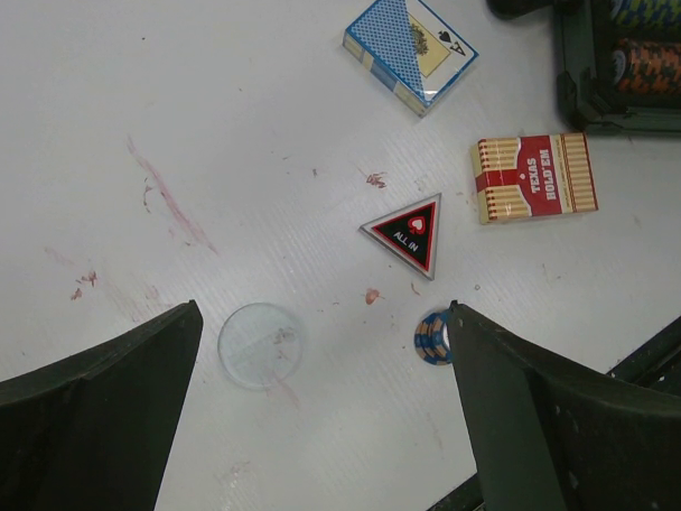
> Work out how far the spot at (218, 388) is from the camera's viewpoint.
32.1 cm.
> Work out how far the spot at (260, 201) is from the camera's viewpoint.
34.1 cm.
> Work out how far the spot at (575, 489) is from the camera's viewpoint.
6.9 cm.
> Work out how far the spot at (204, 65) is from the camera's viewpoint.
34.8 cm.
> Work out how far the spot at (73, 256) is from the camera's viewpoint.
32.2 cm.
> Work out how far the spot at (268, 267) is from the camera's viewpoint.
33.6 cm.
